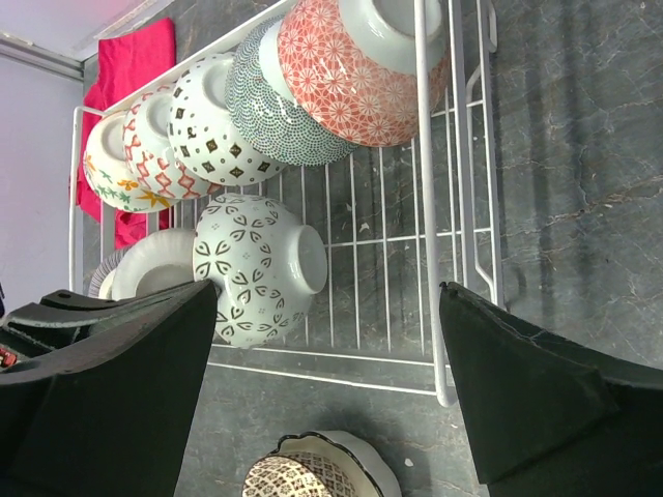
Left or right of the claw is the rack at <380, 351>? Right, that's it.
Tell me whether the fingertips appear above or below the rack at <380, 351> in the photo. In the photo, the fingertips are above the rack at <380, 351>.
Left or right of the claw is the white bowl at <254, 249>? Left, that's it.
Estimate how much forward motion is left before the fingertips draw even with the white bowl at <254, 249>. The white bowl at <254, 249>: 81 millimeters.
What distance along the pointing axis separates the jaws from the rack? Approx. 72 millimeters.
